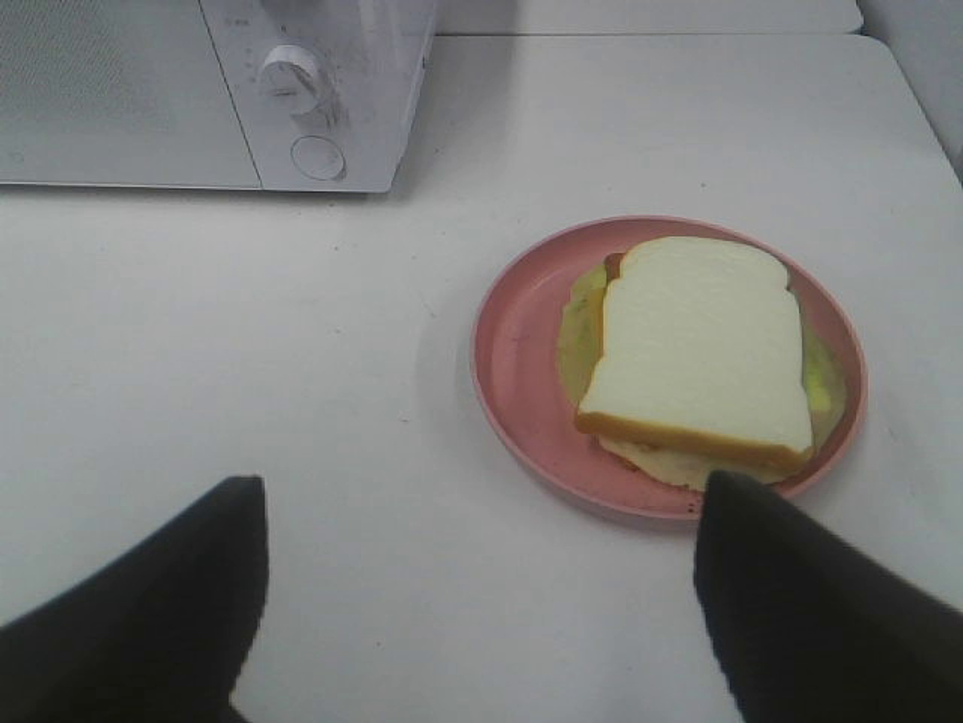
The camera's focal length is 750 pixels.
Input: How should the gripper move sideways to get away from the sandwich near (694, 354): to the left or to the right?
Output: Left.
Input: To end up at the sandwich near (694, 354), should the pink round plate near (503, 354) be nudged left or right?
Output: Right.
